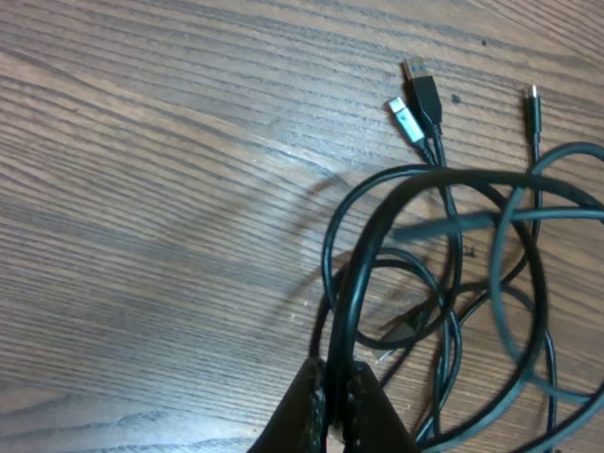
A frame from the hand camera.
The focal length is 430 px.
**Checking: how far is pixel x=118, y=336 from my camera right now (centimetres)?**
24.2 centimeters

**What distance is pixel x=160, y=184 from the camera at (centimetres)?**
23.9 centimeters

**which one is more distant pixel x=458, y=369 or pixel x=12, y=95**
pixel x=458, y=369

**From the camera, how far is pixel x=474, y=332 (centimetres)?**
27.4 centimeters

**What is the distance between the camera and pixel x=167, y=396 (centimetres)?**
24.8 centimeters

